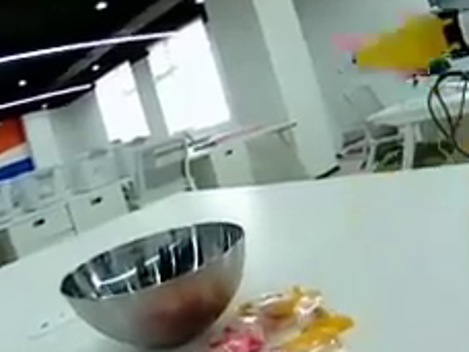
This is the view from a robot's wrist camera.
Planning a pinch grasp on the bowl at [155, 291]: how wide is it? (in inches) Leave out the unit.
6.3
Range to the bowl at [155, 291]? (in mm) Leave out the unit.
354
